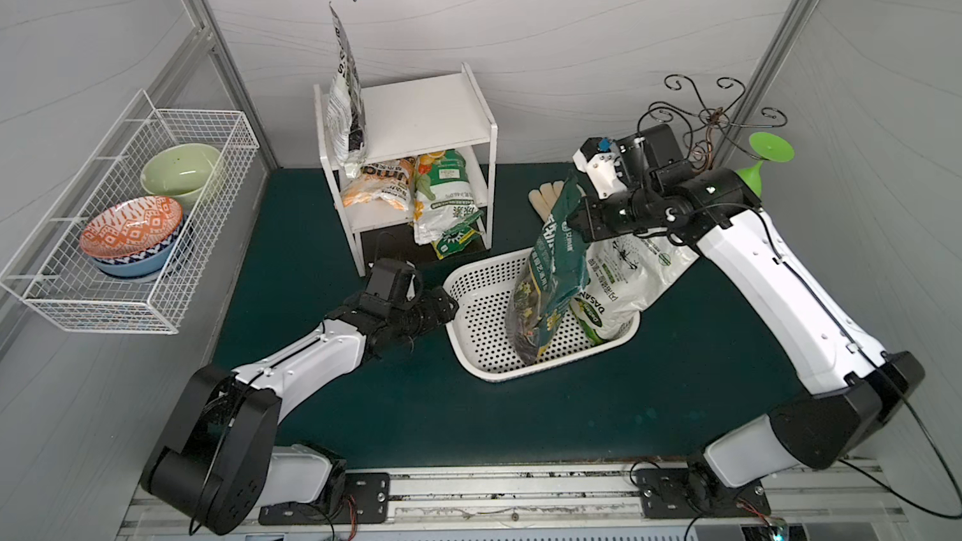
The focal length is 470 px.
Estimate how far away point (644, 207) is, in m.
0.589
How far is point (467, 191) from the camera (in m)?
0.916
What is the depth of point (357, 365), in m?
0.625
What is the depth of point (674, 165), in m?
0.557
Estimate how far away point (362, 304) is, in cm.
70.0
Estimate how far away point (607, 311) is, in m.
0.853
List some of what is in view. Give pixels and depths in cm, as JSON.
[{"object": "black white fertilizer bag", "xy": [346, 131], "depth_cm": 68.8}, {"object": "white green lower shelf bag", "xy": [444, 199], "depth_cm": 88.9}, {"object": "orange snack bag", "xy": [393, 183], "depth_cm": 86.1}, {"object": "white two-tier shelf", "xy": [429, 115], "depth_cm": 88.8}, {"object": "small yellow green packet", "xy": [449, 244], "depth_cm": 102.5}]
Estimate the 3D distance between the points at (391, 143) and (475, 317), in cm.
39.8
